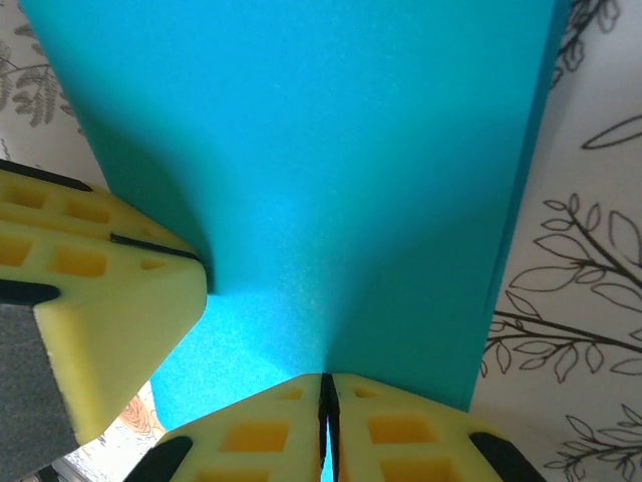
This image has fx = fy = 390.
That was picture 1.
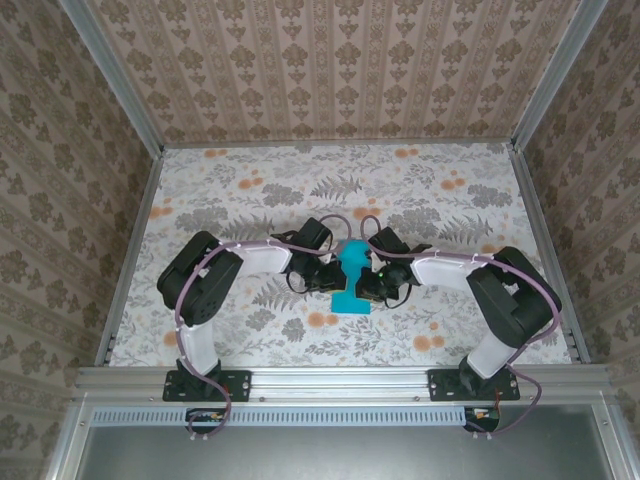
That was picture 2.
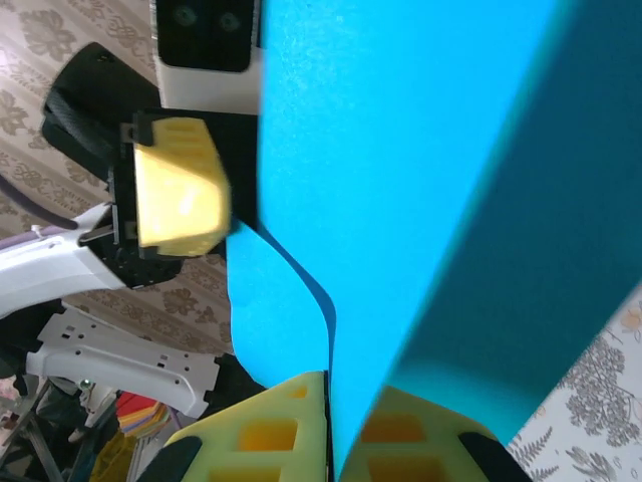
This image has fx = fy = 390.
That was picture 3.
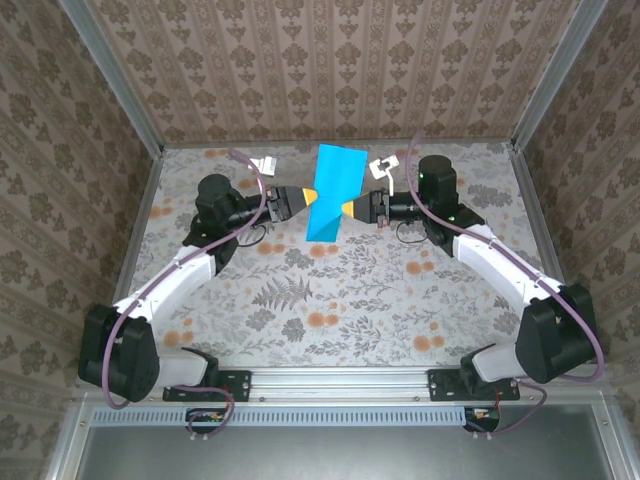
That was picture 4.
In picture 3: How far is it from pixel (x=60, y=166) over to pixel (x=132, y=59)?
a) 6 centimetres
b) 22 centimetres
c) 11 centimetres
b
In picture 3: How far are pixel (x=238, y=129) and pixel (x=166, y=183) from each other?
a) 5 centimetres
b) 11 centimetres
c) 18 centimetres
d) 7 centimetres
d
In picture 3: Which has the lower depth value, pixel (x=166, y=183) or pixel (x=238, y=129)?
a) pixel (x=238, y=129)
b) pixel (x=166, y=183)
b
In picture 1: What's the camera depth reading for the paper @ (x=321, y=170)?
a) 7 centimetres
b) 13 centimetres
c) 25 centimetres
a
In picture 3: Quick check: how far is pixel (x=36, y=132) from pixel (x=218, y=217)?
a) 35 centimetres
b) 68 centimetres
b
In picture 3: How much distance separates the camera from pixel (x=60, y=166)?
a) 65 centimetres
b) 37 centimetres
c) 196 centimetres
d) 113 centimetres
a
